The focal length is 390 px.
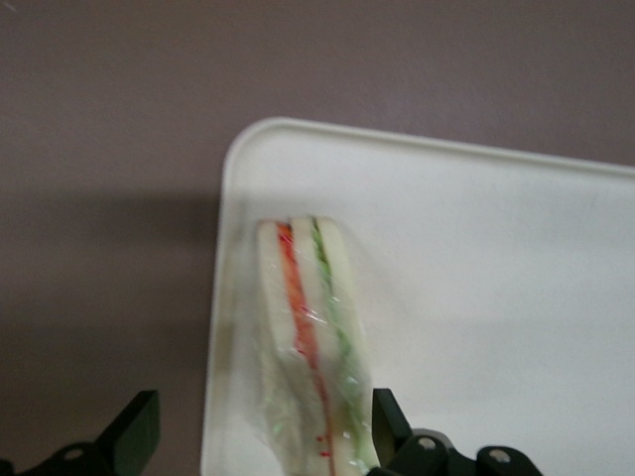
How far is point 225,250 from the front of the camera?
24.2cm

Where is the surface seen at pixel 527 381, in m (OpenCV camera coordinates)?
(0.146, 0.097, 0.269)

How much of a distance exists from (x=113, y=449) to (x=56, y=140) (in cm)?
19.9

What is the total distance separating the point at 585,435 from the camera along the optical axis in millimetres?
278

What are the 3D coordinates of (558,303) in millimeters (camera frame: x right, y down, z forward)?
(162, 42, 260)

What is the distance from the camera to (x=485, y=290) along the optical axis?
0.839ft

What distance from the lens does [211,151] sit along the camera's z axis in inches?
9.21

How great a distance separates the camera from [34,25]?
219mm

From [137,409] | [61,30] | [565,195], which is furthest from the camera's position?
[565,195]

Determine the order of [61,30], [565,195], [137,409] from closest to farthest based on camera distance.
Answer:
1. [137,409]
2. [61,30]
3. [565,195]

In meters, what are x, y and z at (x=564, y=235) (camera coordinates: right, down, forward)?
(0.161, -0.005, 0.252)

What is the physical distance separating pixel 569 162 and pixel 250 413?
0.267 m

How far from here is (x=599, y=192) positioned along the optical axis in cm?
24.8

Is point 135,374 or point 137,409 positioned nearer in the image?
point 137,409

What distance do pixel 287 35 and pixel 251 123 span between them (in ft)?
0.179

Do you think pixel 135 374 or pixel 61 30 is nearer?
pixel 61 30

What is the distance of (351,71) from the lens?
228mm

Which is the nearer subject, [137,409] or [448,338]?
[137,409]

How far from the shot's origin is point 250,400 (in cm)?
26.2

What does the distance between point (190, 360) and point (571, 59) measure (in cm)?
30.7

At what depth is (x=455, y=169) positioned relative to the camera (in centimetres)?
24.1

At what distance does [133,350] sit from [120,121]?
14.7cm

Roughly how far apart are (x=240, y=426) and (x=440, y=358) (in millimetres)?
145
